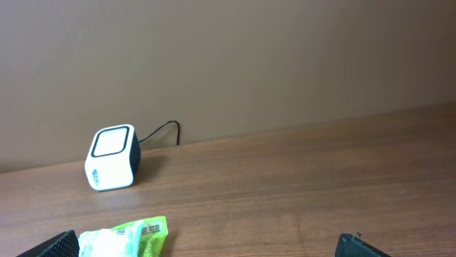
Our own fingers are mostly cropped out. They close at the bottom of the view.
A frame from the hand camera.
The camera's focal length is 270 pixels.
> how far forward must the claw go to be level with the packet at x=155, y=231
198 mm
> With respect to the gripper, is the packet at x=155, y=231 located on the left or on the right?
left
